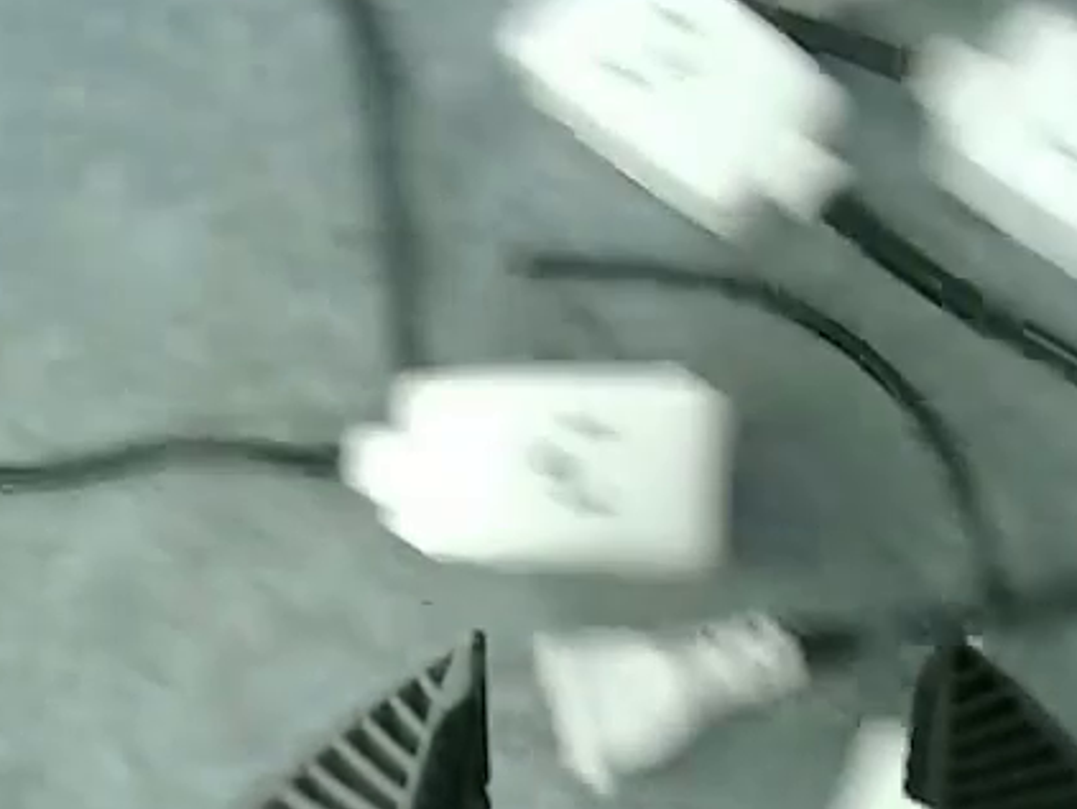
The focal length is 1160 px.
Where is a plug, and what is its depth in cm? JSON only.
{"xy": [662, 72], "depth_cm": 17.9}
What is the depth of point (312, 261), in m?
0.202
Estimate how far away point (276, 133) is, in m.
0.208
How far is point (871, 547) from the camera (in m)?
0.176
